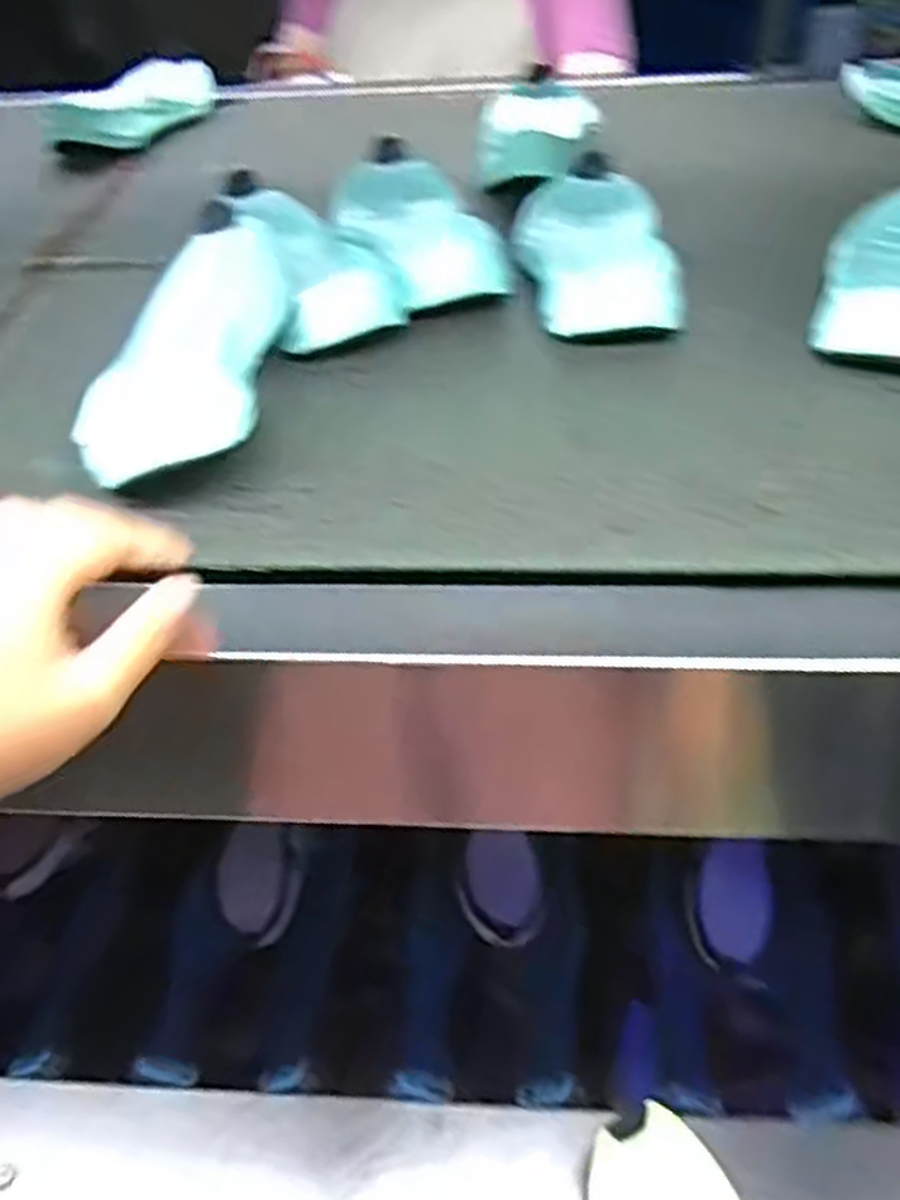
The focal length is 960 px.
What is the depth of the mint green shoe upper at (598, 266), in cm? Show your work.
Endpoints: (514, 257), (677, 257)
Physical size ≈ 9.4 cm
Size in pixels = 677 - 514 = 163 px
Distance from the camera = focal length * physical size / size in pixels = 960 * 9.4 / 163 = 55.4 cm
